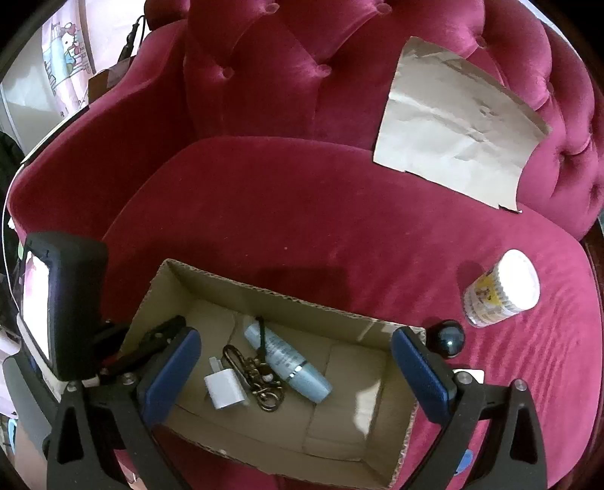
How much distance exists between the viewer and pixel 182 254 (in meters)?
0.251

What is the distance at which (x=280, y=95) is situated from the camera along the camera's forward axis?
0.334 metres

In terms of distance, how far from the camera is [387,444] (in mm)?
119

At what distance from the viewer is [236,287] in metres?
0.163

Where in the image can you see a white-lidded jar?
(498, 290)

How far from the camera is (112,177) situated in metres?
0.273

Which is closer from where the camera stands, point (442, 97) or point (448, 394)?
point (448, 394)

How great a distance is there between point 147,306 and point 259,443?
0.484 feet

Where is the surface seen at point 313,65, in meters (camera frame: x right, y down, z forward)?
(0.026, -0.328, 0.285)

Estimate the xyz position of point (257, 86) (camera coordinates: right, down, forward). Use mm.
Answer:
(-74, -316, 328)

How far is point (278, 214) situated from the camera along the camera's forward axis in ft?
0.915

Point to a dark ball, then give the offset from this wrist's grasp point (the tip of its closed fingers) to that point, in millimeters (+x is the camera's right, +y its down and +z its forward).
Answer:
(447, 339), offset (128, 32, 33)

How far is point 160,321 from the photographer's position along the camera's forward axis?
0.170 m

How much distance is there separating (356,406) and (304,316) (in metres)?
0.095

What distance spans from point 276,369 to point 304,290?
3.34 inches

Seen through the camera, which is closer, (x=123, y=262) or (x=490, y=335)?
(x=490, y=335)

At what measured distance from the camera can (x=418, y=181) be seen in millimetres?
309

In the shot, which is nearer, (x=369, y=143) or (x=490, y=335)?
(x=490, y=335)

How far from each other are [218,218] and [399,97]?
326mm
